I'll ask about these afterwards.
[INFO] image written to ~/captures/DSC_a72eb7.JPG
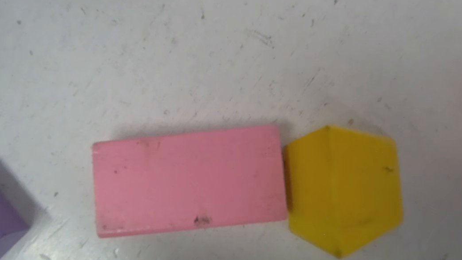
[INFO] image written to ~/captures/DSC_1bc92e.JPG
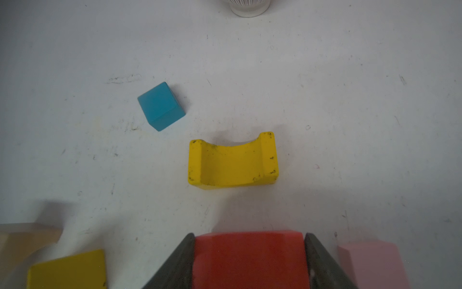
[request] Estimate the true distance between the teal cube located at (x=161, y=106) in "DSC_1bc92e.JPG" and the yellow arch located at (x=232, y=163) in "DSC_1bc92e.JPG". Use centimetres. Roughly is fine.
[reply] approx. 8 centimeters
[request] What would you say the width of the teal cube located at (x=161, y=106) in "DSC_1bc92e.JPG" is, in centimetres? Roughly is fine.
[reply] approx. 3 centimeters
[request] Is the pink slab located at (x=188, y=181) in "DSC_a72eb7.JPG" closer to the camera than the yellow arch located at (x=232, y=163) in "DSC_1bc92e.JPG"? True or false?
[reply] true
